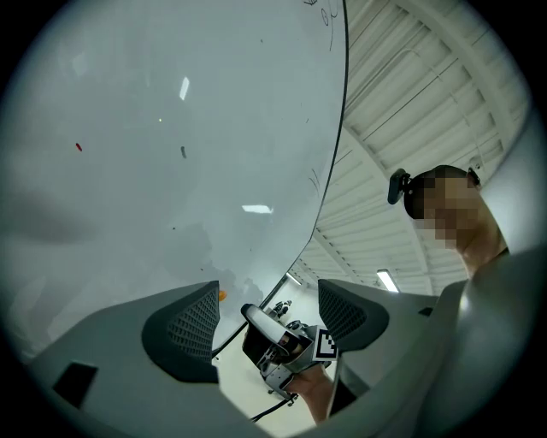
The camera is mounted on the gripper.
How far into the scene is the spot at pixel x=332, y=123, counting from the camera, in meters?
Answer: 0.284
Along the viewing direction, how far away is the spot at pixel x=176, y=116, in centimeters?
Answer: 6.4
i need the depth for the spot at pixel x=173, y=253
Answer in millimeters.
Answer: 110
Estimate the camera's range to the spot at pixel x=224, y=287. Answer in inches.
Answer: 9.0
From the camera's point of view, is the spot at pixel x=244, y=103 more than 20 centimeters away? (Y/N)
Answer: N.
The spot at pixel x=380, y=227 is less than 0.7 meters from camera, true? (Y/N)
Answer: N.
